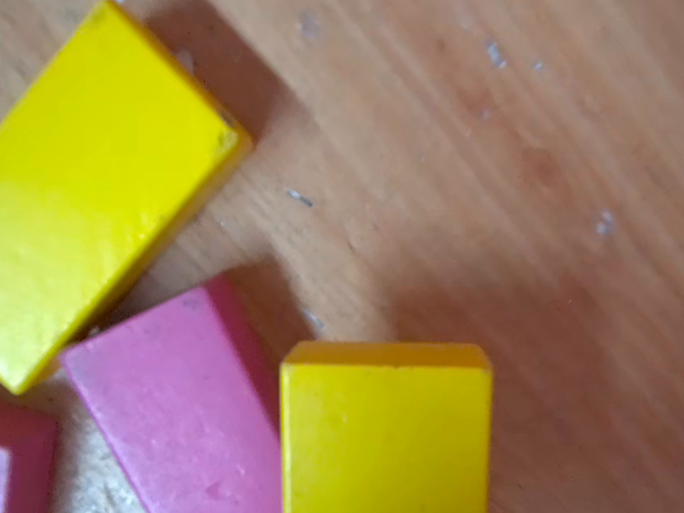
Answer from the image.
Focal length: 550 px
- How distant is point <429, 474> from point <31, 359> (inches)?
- About 3 inches, straight-line.
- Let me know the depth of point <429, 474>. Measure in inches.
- The depth is 3 inches.
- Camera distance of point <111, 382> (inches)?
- About 4 inches.
